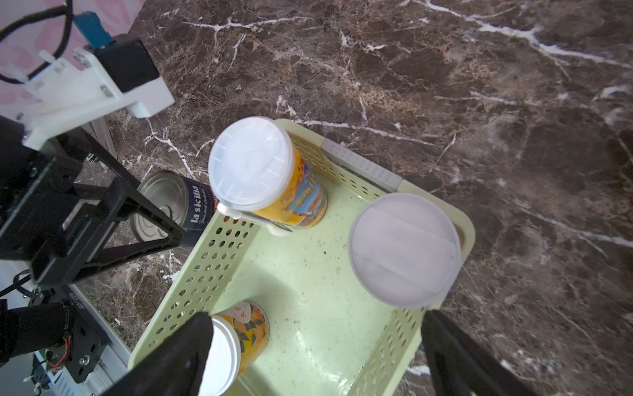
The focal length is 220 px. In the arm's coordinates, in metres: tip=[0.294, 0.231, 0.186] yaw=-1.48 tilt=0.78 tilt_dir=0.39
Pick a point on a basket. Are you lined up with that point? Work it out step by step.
Basket: at (344, 344)
Spot straight below the gripper: (357, 288)
Error right in the image ≈ -0.018 m
Error up in the image ≈ -0.055 m
Image right, in the arm's axes = (cos(yaw), sin(yaw)) = (cos(-1.48), sin(-1.48)) = (0.091, -0.996)
Image up, in the arm's axes = (-sin(yaw), cos(yaw)) = (0.996, 0.091)
Move = error right · image right + error up · image up = -0.018 · (0.091, -0.996) + (-0.055) · (0.996, 0.091) = (-0.056, 0.013) m
New position = tip + move = (0.294, 0.231) + (-0.056, 0.013) = (0.238, 0.244) m
Distance to move = √((-0.056)² + 0.013²) = 0.057 m
Lined up (within 0.02 m)? 0.057 ≥ 0.02, so no
